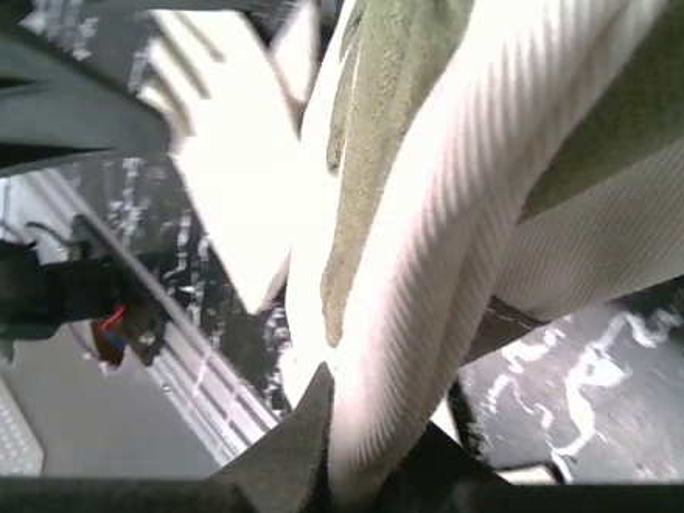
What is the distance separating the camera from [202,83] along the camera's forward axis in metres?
0.50

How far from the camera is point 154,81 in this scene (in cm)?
54.6

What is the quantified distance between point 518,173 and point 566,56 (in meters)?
0.01

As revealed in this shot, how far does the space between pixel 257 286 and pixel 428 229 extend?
396mm

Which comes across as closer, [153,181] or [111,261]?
[153,181]

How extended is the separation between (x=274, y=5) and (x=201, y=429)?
372mm

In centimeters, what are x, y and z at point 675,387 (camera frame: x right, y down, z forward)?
(15.6, 6.1, 27.4)

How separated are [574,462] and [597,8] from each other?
11.84 inches

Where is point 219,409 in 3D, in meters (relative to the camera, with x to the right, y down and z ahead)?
(-0.109, 0.137, 0.544)

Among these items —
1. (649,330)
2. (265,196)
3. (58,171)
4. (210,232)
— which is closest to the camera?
(649,330)

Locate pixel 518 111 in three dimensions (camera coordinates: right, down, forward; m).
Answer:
(0.019, -0.015, 0.065)

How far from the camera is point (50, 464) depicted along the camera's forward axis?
85.9cm

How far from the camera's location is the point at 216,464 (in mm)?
556

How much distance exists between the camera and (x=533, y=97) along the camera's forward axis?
0.210ft

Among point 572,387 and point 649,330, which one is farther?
point 572,387

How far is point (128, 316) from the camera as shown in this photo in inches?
24.93

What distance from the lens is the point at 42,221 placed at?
2.547 feet

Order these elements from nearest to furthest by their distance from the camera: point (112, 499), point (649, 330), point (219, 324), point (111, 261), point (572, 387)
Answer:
point (112, 499)
point (649, 330)
point (572, 387)
point (219, 324)
point (111, 261)

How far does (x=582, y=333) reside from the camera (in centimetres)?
30.4

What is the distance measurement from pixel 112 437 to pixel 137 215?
27.6 cm

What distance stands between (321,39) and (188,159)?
0.546 ft

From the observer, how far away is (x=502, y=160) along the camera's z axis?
0.07 m

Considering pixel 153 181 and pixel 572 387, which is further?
pixel 153 181
